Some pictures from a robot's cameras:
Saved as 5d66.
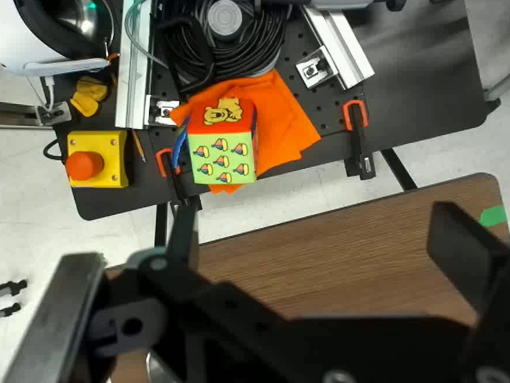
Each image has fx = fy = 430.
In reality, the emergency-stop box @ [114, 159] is 7.7 cm wide.
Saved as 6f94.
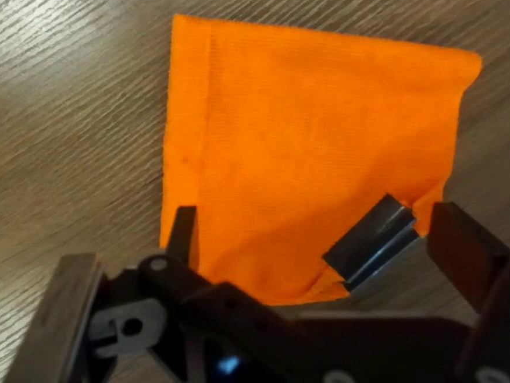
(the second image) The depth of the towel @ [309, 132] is 23.3 cm.
